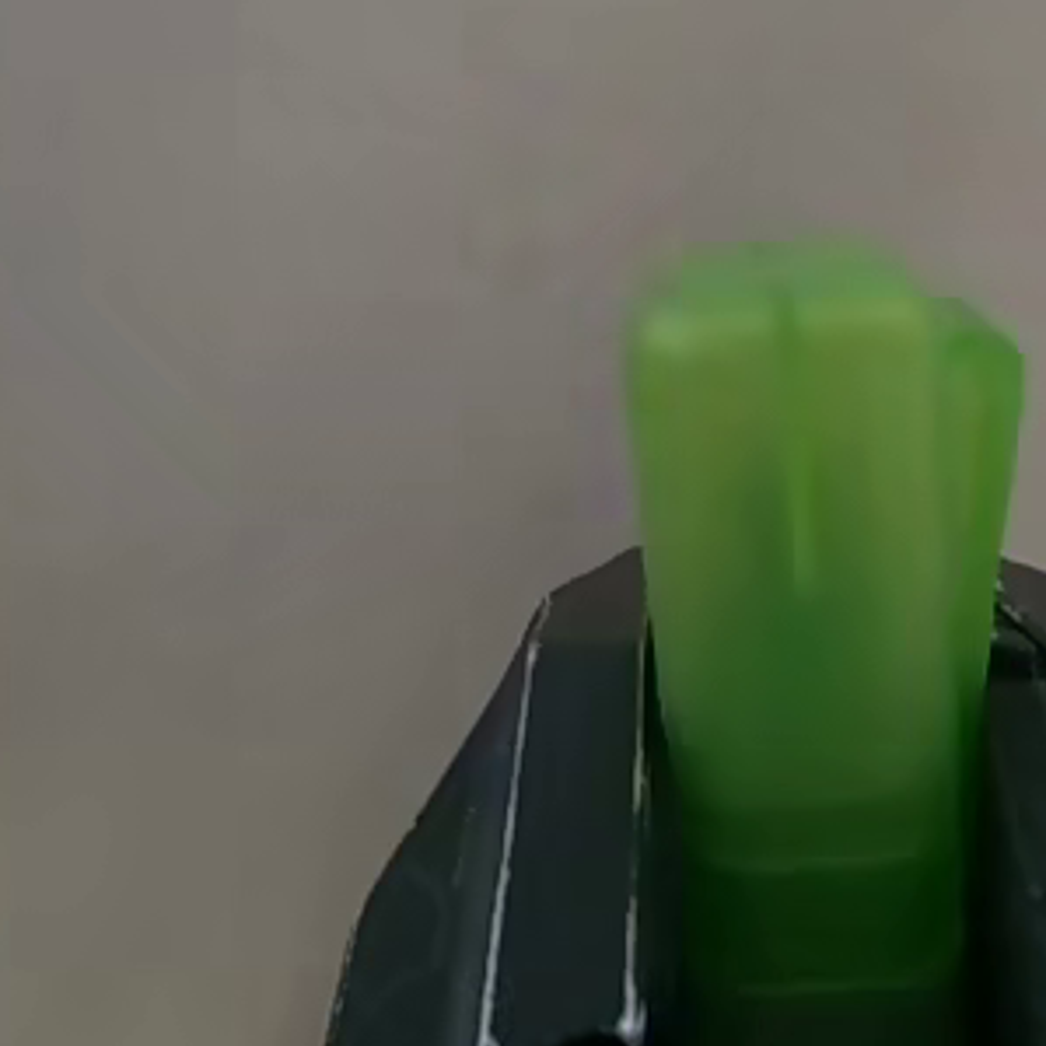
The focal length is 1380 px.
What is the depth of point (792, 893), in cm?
6.8
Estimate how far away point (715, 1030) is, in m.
0.070
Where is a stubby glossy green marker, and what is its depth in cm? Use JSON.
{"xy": [827, 411], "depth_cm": 6.3}
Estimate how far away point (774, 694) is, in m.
0.066
